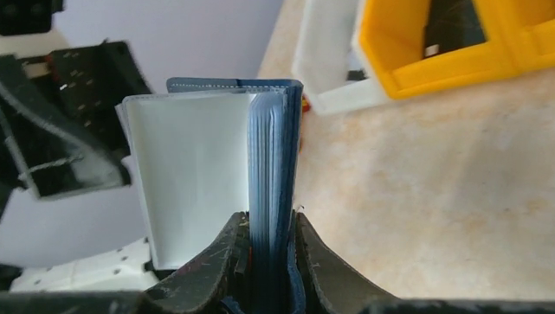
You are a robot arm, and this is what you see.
Q: Report the depth value at the spot at (516,224).
A. 13.9 centimeters
B. 25.9 centimeters
A: B
Q: In this picture, how far from the camera is the spot at (23,24)?
A. 27.4 centimeters
B. 46.3 centimeters
A: A
Q: Could you estimate how far the spot at (45,104) is from the camera?
A. 11.3 centimeters
B. 24.7 centimeters
A: B
Q: Need depth of the spot at (494,156) from the camera.
A. 28.7 centimeters
B. 16.4 centimeters
A: A
Q: How far from the camera would you say the spot at (365,271) is?
A. 25.6 centimeters
B. 17.5 centimeters
C. 12.0 centimeters
D. 37.3 centimeters
A: D
Q: Find the distance between the spot at (287,99) and the camera.
A. 10.2 centimeters
B. 21.3 centimeters
C. 4.9 centimeters
A: A
Q: How far into the scene is the spot at (115,100), counting from the camera?
A. 29.4 centimeters
B. 47.4 centimeters
A: A
